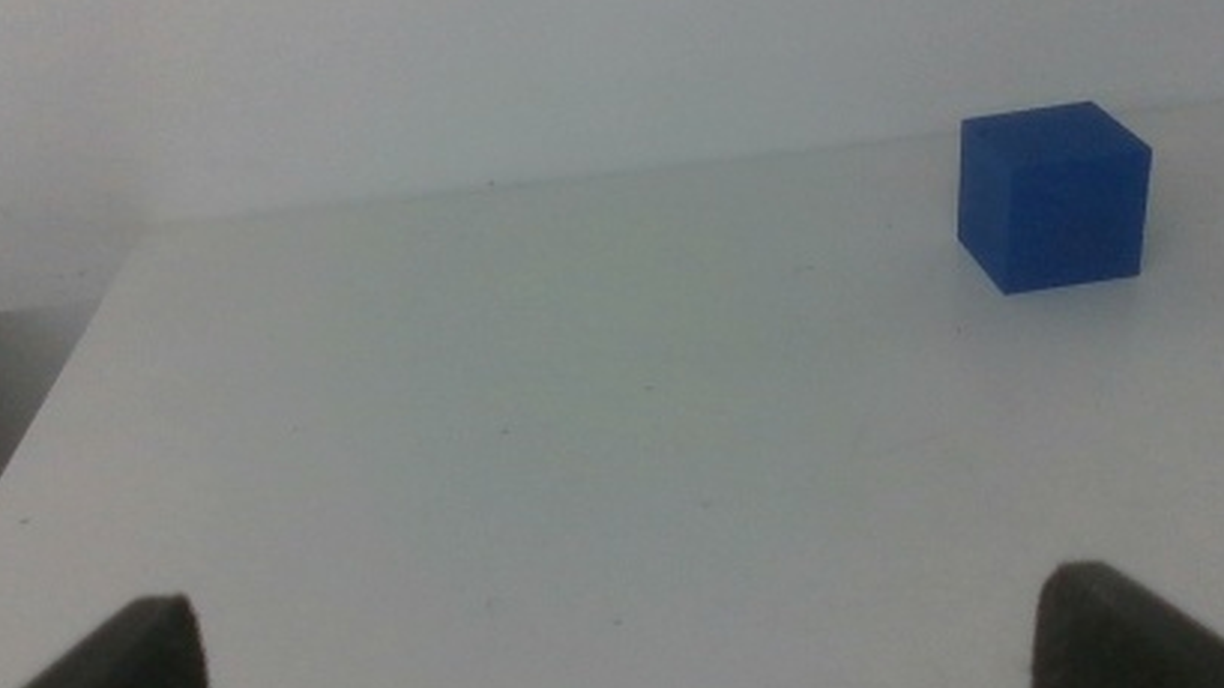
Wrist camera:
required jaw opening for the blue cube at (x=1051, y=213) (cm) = 6.6
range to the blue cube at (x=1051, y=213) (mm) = 490
